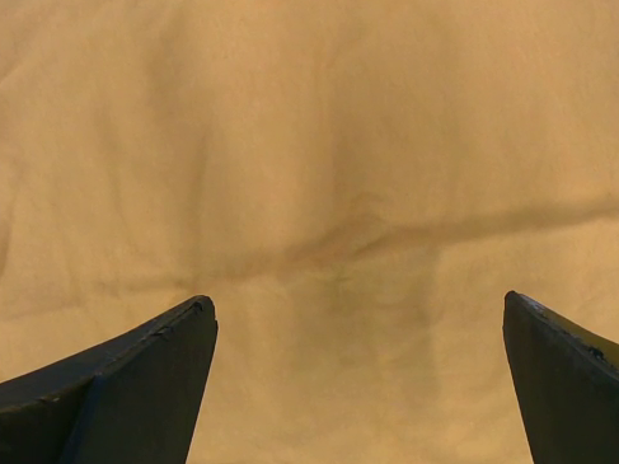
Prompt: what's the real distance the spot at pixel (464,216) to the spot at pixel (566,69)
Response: 6.8 cm or so.

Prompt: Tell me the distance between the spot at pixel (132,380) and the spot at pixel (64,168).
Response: Roughly 13.2 cm in a straight line.

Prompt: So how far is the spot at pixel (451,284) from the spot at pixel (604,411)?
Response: 10.9 cm or so.

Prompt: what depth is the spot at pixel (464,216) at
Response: 18.9 cm.

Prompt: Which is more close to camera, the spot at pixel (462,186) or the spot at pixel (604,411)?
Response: Going with the spot at pixel (604,411).

